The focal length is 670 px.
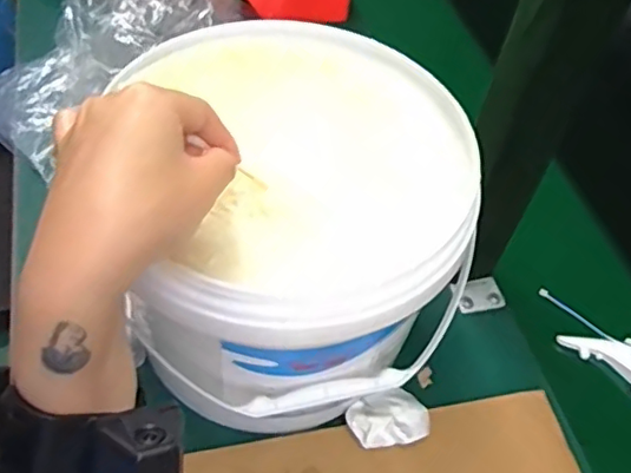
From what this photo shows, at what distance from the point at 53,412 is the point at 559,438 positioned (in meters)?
0.350

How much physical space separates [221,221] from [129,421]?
151mm

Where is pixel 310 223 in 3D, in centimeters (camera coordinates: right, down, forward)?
(-0.3, -0.7, 38.1)

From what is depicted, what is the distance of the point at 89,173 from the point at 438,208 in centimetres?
18.7

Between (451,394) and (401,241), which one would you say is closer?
(401,241)

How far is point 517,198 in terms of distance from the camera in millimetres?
482

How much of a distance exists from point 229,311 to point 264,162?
0.369ft

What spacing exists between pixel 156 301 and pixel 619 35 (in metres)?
0.791

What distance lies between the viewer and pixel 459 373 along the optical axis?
1.674ft

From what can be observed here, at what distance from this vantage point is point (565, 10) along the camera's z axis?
373 millimetres

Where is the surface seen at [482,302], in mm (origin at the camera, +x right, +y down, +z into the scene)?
(139, 55, 557)

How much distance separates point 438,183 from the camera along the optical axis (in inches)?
14.98

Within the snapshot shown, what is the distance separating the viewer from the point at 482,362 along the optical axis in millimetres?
517

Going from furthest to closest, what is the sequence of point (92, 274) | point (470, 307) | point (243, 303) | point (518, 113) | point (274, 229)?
point (470, 307) → point (518, 113) → point (274, 229) → point (243, 303) → point (92, 274)

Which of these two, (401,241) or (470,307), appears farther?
(470,307)

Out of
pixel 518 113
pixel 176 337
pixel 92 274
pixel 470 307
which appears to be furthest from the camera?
pixel 470 307

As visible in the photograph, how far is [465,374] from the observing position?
1.672 ft

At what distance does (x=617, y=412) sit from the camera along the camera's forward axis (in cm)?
60.0

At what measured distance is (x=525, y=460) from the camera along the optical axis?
1.502ft

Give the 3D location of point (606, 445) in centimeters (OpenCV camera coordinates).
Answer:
(26.0, 18.7, 59.8)

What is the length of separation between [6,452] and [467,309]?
377 mm

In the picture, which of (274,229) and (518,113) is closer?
(274,229)

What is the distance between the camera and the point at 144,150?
0.922 ft
